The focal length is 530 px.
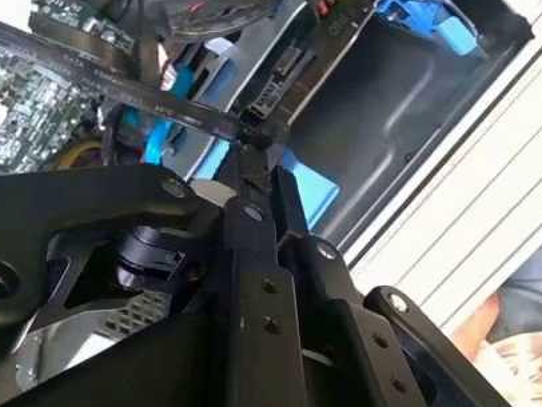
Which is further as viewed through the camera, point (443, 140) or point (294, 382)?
point (443, 140)

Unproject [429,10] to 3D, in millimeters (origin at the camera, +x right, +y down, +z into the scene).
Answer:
(57, -70, 194)

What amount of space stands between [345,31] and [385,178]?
0.216ft

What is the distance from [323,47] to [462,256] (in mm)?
337

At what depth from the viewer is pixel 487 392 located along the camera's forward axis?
3.96 inches

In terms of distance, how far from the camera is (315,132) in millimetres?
270

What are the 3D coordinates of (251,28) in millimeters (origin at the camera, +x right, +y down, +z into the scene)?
(-8, -70, 212)

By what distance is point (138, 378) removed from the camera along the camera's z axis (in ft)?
0.231

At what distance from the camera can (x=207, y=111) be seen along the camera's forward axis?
5.92 inches

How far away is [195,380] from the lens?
0.247ft

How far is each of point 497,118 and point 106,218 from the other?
0.373m

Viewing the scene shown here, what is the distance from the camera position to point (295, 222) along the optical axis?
5.27 inches

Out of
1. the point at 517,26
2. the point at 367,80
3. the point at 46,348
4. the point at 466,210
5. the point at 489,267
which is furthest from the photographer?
the point at 489,267

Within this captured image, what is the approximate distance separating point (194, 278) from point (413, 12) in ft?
0.487

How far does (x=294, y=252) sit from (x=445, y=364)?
0.132ft

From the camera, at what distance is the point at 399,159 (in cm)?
21.6

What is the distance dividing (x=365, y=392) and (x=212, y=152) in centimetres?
12.2

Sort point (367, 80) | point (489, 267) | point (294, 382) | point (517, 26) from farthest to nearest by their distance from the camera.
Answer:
1. point (489, 267)
2. point (367, 80)
3. point (517, 26)
4. point (294, 382)

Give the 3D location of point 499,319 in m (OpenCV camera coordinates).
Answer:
(0.325, 0.166, 0.768)

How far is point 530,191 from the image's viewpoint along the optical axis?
17.64 inches

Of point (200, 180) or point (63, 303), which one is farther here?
point (200, 180)

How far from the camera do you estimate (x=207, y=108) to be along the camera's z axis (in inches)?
5.92
